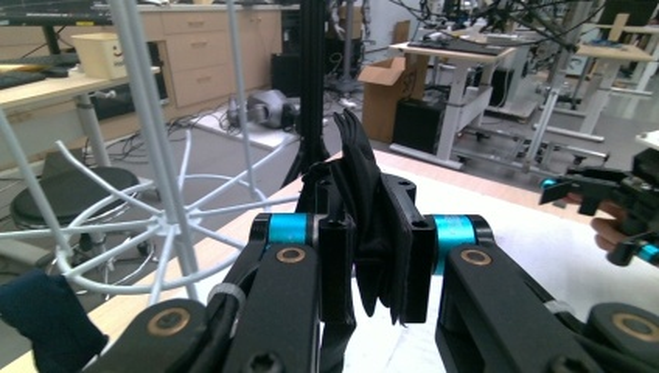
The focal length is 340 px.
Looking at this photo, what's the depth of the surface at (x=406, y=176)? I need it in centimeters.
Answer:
about 68.0 cm
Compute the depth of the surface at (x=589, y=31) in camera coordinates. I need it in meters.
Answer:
about 3.162 m
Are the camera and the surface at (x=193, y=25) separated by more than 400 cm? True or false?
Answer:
false
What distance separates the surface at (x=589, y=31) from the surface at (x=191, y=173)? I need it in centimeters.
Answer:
about 374.0 cm
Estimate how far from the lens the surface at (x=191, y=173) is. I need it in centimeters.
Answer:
about 199.0 cm
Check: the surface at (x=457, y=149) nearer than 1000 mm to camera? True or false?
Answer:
false
